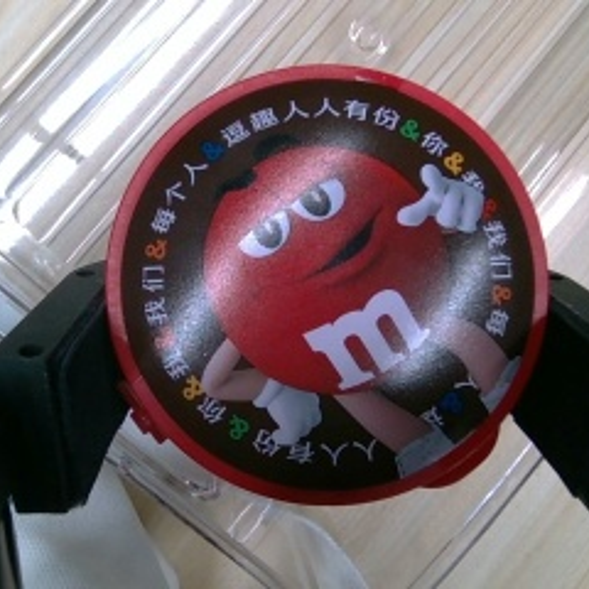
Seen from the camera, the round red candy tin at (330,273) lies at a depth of 8 centimeters.
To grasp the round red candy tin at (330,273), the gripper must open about 7 centimeters.
